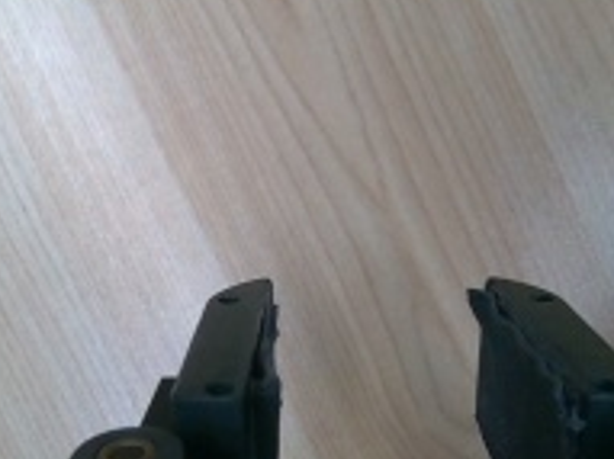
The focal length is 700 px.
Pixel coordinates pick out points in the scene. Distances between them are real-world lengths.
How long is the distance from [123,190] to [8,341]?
1.72 inches

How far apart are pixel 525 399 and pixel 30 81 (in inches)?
5.12

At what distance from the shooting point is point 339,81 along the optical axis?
15.6 cm

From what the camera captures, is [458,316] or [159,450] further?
[458,316]

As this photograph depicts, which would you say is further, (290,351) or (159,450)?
(290,351)

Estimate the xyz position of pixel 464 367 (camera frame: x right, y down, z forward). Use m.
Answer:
(0.035, 0.031, 0.151)

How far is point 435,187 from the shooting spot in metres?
0.15

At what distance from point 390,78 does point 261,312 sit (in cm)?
7.9

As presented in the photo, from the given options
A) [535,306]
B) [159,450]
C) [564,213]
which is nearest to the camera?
[159,450]

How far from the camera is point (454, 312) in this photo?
152 millimetres

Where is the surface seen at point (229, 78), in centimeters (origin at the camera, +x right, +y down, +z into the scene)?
(-1.7, -3.3, 15.8)

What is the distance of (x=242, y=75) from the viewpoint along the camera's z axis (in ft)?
0.52

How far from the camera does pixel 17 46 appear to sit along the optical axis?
16.2 cm

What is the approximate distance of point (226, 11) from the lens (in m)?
0.16

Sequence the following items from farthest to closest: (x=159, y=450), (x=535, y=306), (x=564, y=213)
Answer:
1. (x=564, y=213)
2. (x=535, y=306)
3. (x=159, y=450)

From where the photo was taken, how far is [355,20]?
157 mm

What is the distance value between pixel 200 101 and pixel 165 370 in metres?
0.06

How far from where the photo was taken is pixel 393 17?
0.16 m

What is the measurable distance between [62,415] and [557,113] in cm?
12.9

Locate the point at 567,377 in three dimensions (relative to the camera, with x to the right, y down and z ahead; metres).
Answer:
(0.028, 0.016, 0.073)

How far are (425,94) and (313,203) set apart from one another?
0.03 m

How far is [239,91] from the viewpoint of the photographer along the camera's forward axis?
15.8 cm

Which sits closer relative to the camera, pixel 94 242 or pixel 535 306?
pixel 535 306
